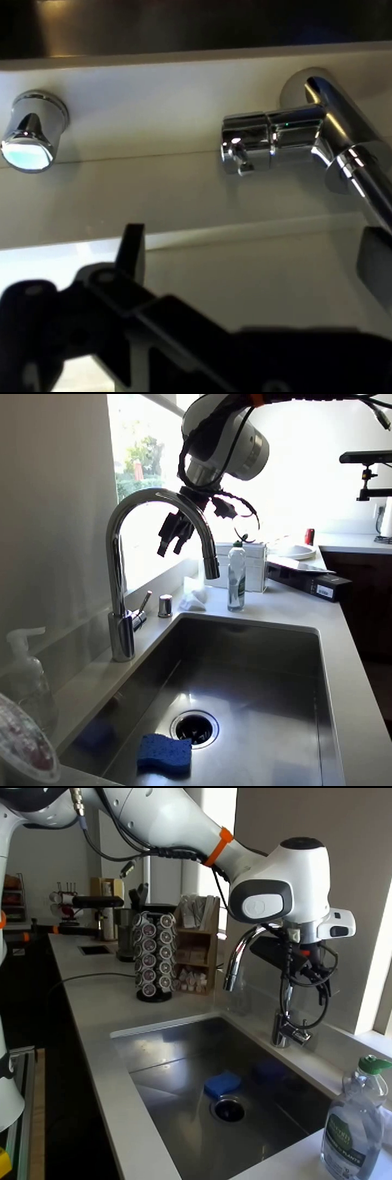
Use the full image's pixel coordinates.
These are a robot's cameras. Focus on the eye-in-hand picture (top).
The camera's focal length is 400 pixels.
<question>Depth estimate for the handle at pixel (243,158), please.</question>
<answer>roughly 12.6 inches</answer>
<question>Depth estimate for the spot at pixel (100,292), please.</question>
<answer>roughly 4.2 inches</answer>
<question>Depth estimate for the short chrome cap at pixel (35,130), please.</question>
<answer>roughly 11.8 inches</answer>
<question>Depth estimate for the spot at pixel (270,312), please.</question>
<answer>roughly 12.5 inches</answer>
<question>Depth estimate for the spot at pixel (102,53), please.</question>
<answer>roughly 14.4 inches</answer>
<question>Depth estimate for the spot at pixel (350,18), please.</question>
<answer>roughly 18.8 inches</answer>
